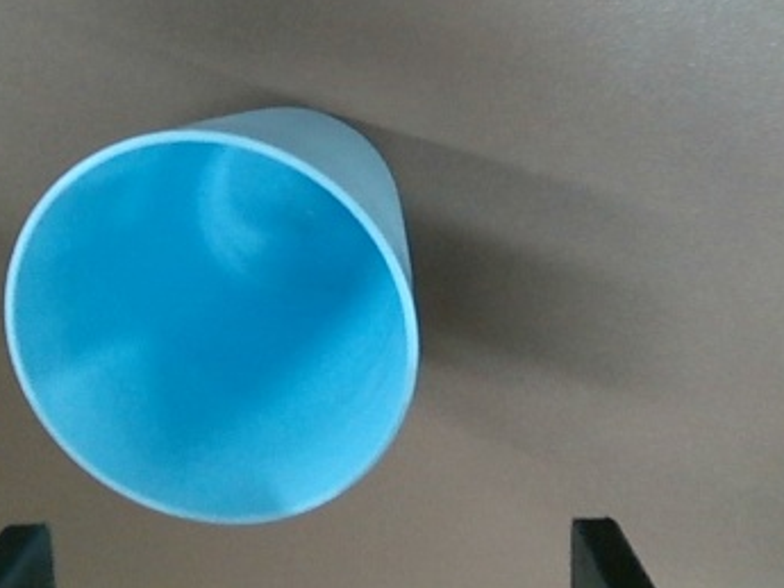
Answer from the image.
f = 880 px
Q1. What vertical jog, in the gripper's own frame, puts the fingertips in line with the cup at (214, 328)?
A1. 0.9in up

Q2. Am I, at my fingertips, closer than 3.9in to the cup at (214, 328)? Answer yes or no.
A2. Yes

